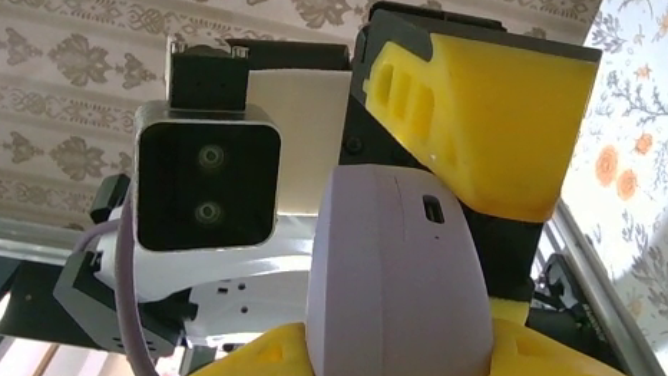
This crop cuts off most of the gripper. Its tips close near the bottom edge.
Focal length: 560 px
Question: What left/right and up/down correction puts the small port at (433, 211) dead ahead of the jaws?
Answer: 0.007m to the right, 0.020m up

